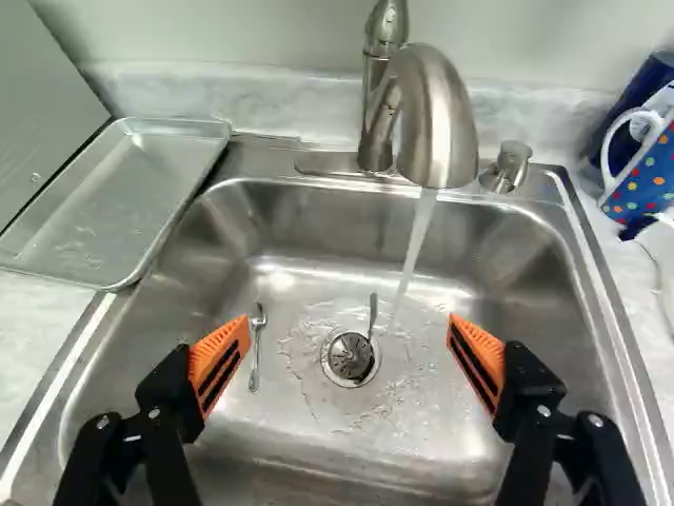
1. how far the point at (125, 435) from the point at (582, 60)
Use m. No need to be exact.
About 0.60 meters
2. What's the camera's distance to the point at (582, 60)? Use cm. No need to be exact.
About 34 centimeters
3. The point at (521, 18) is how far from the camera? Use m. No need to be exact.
About 0.31 meters
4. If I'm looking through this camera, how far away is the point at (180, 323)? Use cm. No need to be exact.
About 38 centimeters
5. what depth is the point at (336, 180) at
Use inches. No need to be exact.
About 16 inches
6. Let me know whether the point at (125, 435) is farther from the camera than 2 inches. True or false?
True
